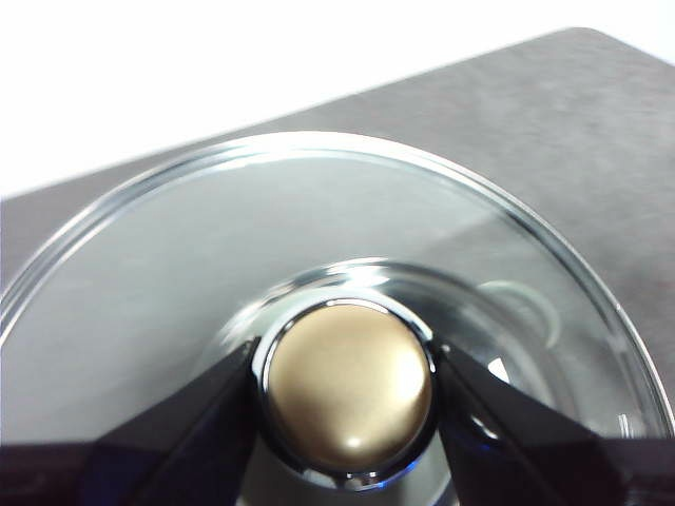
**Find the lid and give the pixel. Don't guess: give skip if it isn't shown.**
(316, 305)

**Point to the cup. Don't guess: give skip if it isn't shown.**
skip

